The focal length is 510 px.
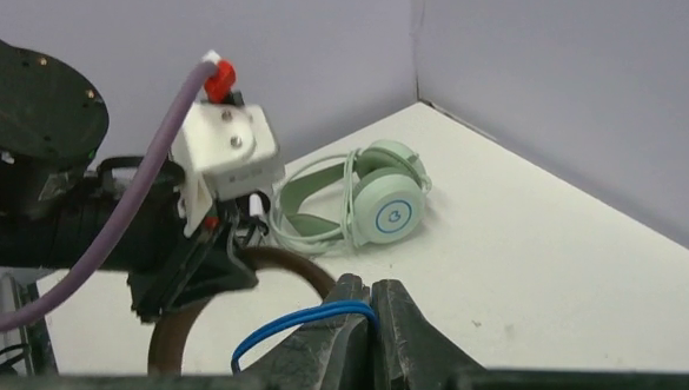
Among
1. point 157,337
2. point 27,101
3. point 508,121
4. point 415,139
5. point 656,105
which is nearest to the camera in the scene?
point 27,101

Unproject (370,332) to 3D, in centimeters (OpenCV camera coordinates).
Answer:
(0.6, 3.0, 11.0)

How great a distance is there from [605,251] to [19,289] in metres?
0.798

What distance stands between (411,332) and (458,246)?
0.595m

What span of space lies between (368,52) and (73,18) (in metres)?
0.453

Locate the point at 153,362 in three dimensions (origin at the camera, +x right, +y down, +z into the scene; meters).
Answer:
(-0.134, 0.118, 0.363)

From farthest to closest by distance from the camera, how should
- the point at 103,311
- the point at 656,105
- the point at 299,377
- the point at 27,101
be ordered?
the point at 103,311 → the point at 656,105 → the point at 27,101 → the point at 299,377

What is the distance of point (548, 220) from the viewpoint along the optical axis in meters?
0.685

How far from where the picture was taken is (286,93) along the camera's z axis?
866mm

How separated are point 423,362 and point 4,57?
0.227 m

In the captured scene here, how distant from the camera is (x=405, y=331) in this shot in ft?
0.316

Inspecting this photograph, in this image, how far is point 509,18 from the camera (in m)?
0.723

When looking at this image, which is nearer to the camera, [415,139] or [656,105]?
[656,105]

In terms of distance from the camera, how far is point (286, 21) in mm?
809

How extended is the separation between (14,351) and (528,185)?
718 mm

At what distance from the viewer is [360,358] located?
102mm

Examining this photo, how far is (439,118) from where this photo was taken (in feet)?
3.064

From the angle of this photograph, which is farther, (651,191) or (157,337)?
(651,191)

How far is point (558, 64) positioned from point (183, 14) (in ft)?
1.689

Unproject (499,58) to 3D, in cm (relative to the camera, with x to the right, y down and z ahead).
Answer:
(23.8, -20.8, 77.6)

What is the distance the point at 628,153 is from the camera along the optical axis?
640 millimetres

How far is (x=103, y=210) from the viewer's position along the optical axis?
0.284 meters

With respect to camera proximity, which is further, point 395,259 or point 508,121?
point 508,121
